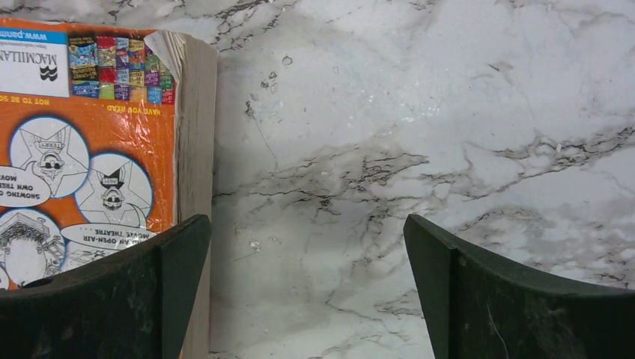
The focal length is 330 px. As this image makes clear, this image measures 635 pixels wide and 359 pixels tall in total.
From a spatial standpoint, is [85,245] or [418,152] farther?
[418,152]

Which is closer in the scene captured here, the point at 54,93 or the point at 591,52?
the point at 54,93

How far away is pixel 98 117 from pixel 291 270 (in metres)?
0.13

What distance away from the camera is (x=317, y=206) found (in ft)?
0.66

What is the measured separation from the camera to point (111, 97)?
14.6 centimetres

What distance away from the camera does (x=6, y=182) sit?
0.15 meters

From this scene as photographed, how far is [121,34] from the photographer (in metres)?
0.14

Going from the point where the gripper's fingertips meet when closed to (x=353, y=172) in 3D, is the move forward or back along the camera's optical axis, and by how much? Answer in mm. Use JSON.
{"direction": "forward", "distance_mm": 48}

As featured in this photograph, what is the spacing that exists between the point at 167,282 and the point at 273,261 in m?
0.10

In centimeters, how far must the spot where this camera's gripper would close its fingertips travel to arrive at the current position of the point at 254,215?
6.2

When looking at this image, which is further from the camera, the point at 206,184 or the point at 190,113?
the point at 206,184

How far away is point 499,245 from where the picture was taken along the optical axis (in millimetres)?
203

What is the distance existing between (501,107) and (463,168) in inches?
1.64

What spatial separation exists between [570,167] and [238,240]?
0.21 m

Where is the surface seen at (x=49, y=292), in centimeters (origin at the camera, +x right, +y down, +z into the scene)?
(-5.5, 2.2, 6.5)

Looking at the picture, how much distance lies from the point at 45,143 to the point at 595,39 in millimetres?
295

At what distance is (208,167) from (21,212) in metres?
0.09

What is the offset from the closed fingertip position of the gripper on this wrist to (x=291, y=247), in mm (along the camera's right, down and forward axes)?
(-11, 23, 56)

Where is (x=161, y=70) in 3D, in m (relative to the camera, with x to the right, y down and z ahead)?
(-0.069, -0.048, 0.140)

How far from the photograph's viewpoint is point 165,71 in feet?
0.46

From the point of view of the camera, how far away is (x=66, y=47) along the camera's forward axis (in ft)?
0.47

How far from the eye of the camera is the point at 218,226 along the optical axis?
203mm

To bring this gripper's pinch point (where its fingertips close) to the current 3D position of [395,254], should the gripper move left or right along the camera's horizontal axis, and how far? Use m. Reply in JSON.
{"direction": "right", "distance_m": 0.055}

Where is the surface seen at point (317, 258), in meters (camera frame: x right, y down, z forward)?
(-0.002, 0.049, 0.206)

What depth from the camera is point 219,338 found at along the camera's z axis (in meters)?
0.21
